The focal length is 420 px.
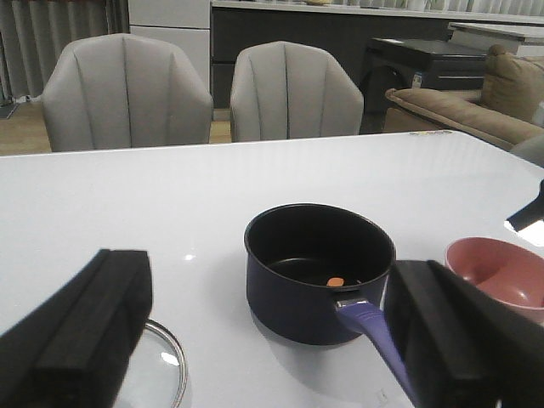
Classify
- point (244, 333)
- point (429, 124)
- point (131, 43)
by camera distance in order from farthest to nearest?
1. point (429, 124)
2. point (131, 43)
3. point (244, 333)

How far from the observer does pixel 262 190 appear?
0.77 meters

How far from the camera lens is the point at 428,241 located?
0.65 m

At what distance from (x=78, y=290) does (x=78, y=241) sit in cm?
55.5

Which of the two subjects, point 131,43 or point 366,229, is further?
point 131,43

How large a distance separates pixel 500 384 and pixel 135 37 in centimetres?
143.3

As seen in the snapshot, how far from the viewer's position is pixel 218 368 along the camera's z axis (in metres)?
0.42

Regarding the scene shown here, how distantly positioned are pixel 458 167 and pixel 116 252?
3.100ft

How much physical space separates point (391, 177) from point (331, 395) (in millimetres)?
550

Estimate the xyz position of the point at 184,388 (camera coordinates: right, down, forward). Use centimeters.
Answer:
(-8.1, 18.8, 38.7)

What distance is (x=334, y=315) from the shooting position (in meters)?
0.41

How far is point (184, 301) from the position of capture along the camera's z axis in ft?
1.63

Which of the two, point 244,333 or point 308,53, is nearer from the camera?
point 244,333

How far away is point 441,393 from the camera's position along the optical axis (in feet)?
0.25

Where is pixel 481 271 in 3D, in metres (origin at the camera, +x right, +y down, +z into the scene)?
(0.279, 0.115, 0.561)

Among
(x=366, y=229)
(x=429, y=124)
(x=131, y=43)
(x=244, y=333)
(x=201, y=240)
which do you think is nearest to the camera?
(x=244, y=333)

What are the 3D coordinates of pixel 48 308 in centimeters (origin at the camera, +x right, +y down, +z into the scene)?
(-4.3, 2.4, 8.1)

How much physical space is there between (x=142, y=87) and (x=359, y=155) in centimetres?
75.4

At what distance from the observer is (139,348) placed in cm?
43.2

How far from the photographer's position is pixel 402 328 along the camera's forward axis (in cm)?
9.5

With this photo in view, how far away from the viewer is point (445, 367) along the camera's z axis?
0.07 m

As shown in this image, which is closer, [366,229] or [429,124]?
[366,229]

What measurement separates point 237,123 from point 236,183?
0.57m
